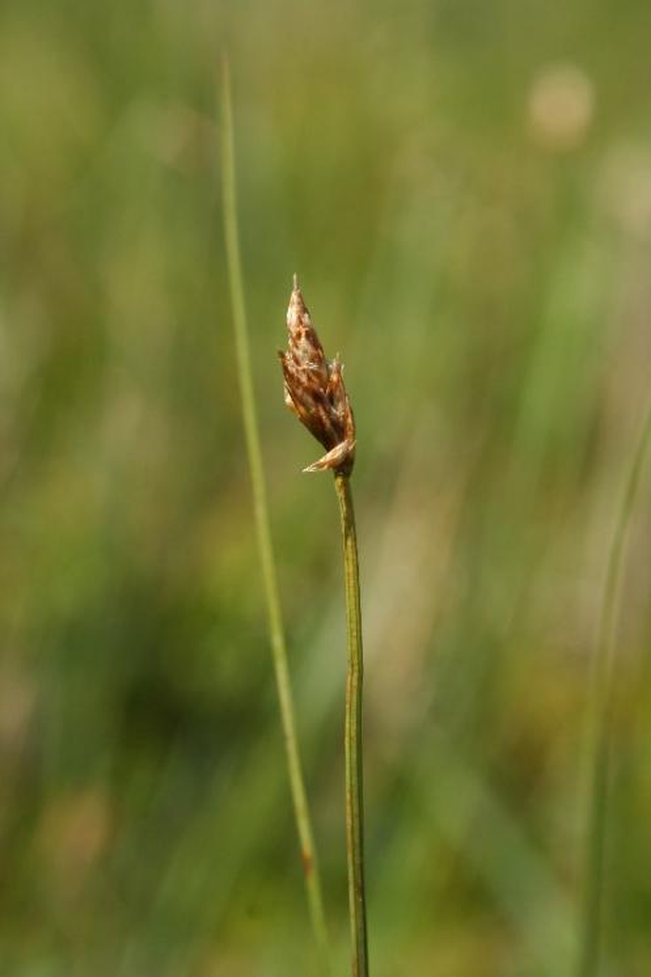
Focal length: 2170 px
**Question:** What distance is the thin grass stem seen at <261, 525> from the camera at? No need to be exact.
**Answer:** Somewhere near 17 cm.

